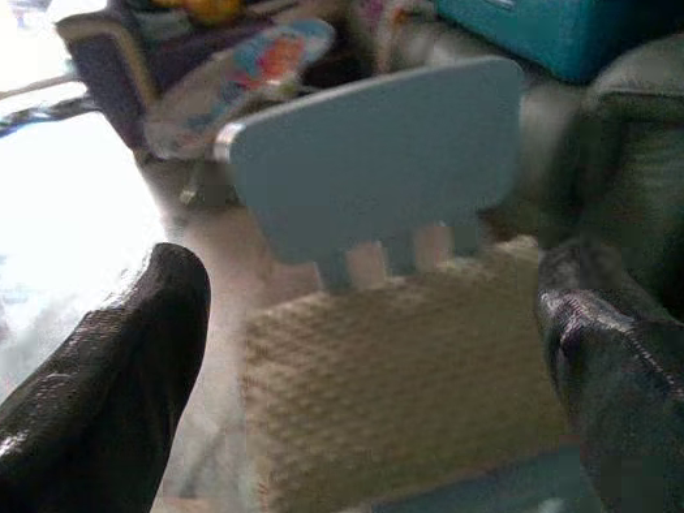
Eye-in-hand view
depth of the spot at [248, 427]: 0.566 m
depth of the spot at [319, 438]: 0.517 m
depth of the spot at [680, 43]: 0.736 m
depth of the spot at [308, 155]: 0.584 m
depth of the spot at [568, 106]: 0.871 m
depth of the spot at [614, 449]: 0.074 m
the spot at [666, 192] distance from lens: 0.776 m
